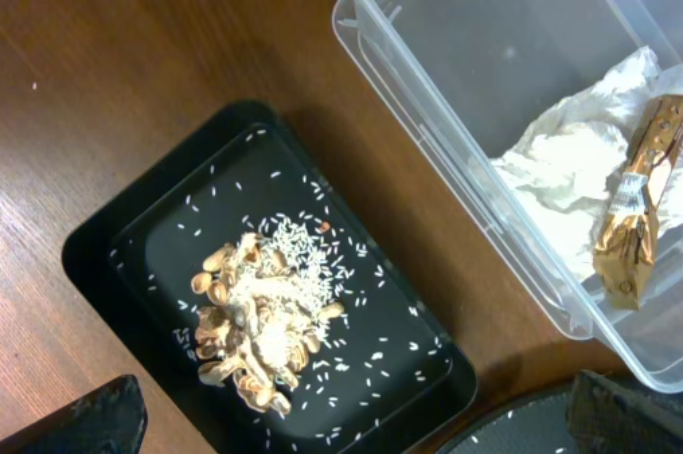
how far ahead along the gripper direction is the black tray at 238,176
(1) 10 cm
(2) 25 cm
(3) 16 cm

2

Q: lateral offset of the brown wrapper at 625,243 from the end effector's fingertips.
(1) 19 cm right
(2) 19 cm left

1

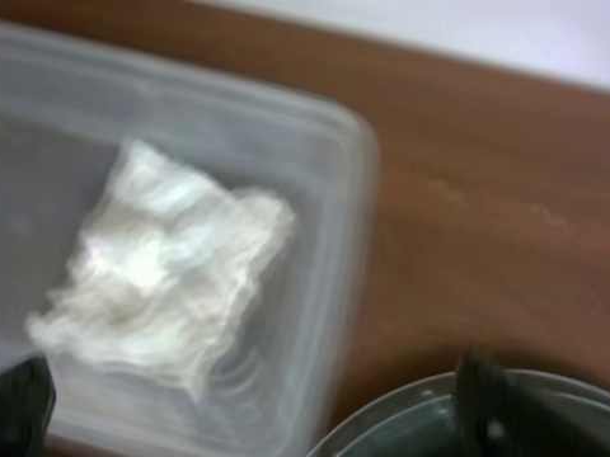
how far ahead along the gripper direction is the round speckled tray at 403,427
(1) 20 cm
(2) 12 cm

2

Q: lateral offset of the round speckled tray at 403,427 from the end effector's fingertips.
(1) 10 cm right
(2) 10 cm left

1

